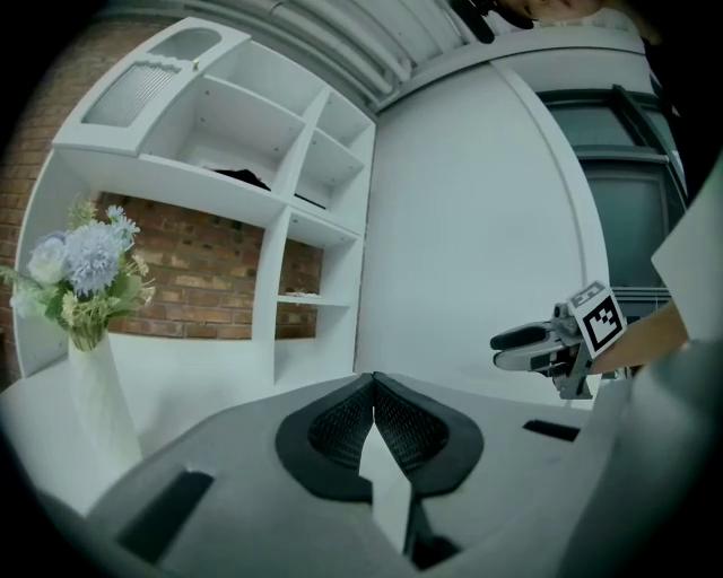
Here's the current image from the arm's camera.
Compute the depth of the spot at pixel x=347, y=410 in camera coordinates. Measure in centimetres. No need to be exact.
That's 7 cm.
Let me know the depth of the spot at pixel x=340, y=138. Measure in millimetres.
About 744 mm from the camera.
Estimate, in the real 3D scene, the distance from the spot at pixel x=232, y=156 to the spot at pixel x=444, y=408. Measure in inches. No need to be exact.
I'd say 34 in.
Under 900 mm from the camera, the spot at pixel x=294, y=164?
yes
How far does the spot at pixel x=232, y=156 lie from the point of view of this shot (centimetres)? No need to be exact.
Maybe 44 cm.
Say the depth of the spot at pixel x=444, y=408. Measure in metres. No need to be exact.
Estimated at 0.06 m.
